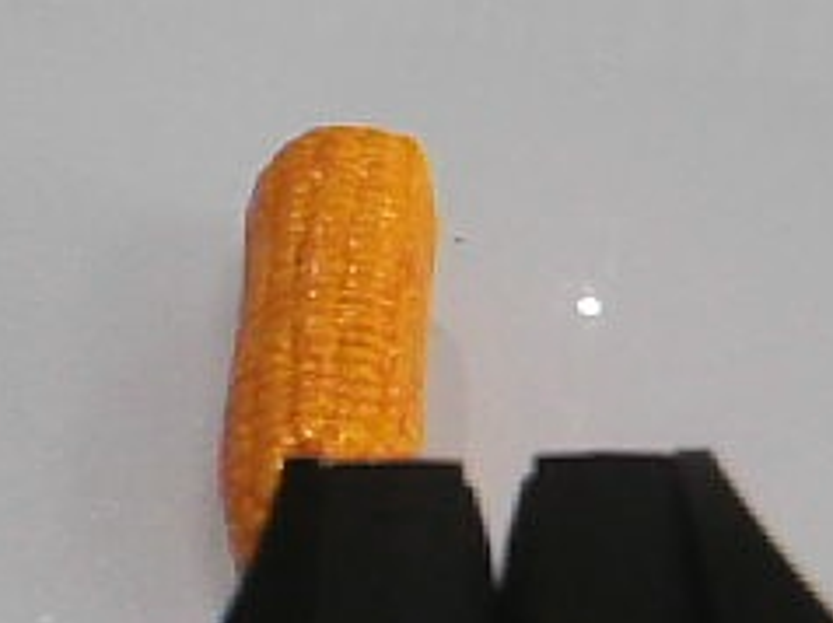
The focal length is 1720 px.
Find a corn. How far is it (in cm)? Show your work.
Pixel: (330, 327)
Opposite edges: (237, 339), (429, 356)
Span in pixels = sqrt((429 - 237)**2 + (356 - 339)**2) = 193 px
Real span ~ 3.9 cm
Depth = focal length * real span / span in pixels = 1720 * 3.9 / 193 = 34.8 cm
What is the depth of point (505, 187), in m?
0.469
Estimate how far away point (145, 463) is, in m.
0.362
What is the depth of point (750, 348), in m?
0.415
